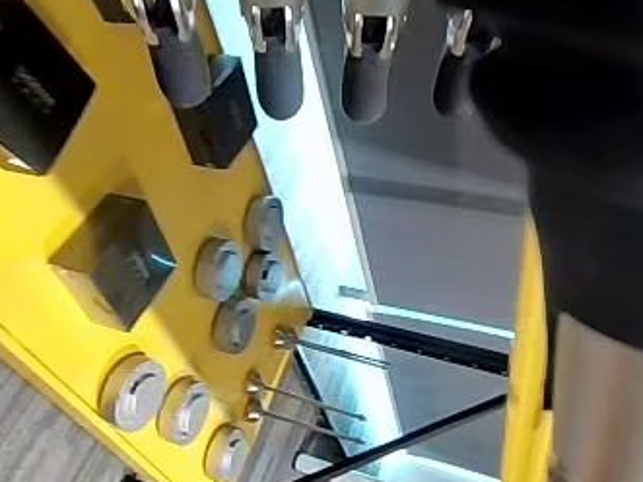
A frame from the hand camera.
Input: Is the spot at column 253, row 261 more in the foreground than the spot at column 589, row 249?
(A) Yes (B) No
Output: B
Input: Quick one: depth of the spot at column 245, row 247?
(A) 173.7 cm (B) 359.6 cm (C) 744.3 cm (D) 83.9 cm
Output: D
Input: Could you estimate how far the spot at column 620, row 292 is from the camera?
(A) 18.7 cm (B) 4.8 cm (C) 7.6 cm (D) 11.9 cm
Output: C
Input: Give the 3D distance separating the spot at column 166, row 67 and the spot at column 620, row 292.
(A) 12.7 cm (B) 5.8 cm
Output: A
